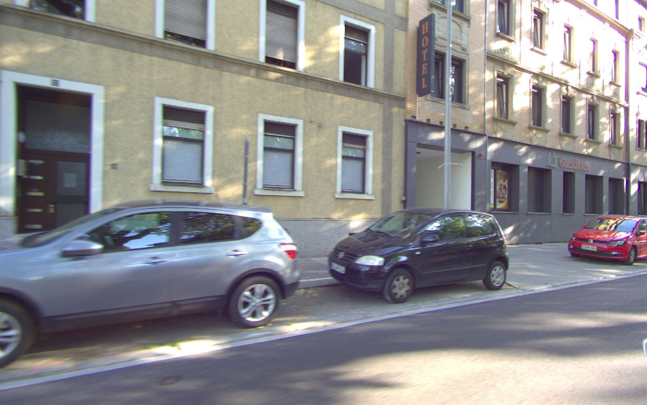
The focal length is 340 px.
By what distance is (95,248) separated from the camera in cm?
371

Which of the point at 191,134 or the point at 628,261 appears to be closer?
the point at 191,134

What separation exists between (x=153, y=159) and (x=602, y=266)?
40.4 feet

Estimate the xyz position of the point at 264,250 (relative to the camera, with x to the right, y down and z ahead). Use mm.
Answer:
(-777, 608, 4526)

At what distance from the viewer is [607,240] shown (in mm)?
10616

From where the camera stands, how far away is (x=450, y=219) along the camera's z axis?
801 cm

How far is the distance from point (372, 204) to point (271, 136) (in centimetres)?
380

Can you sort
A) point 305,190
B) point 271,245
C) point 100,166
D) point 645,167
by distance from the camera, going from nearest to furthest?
point 271,245 < point 100,166 < point 305,190 < point 645,167

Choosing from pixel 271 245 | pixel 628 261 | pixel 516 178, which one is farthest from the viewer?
pixel 516 178

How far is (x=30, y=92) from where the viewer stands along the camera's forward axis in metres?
7.65

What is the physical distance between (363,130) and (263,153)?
10.9 feet

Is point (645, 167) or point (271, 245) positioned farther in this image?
point (645, 167)

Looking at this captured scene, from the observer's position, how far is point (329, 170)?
10320mm

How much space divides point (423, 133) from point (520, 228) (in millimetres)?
6806

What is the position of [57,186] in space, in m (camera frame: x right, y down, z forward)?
(-6.11, -0.36, 7.96)

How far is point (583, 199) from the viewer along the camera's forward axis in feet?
62.2

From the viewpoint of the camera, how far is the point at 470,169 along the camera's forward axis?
13270mm

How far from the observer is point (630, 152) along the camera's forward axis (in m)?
20.2

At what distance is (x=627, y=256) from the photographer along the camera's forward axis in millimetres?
10570

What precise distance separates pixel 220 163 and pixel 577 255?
11.9m

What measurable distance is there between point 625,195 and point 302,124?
2072 cm

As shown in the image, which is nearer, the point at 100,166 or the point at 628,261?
the point at 100,166

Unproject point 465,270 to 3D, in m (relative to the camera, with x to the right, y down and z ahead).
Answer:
(2.68, 1.24, 6.43)
